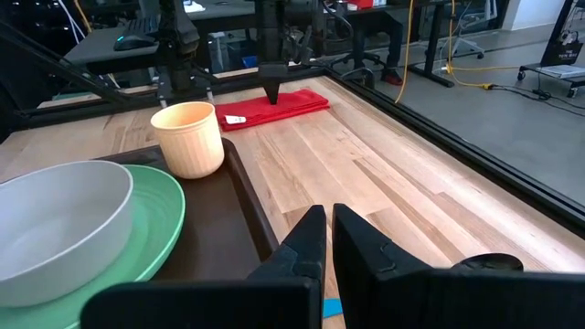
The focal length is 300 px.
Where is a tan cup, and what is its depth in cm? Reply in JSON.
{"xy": [197, 153], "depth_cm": 40.2}
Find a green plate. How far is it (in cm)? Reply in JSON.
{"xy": [157, 199], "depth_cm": 36.8}
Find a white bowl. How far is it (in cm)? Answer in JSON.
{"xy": [66, 211], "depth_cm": 35.2}
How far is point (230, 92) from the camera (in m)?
0.74
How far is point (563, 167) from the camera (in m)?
2.05
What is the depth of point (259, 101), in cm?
65.2
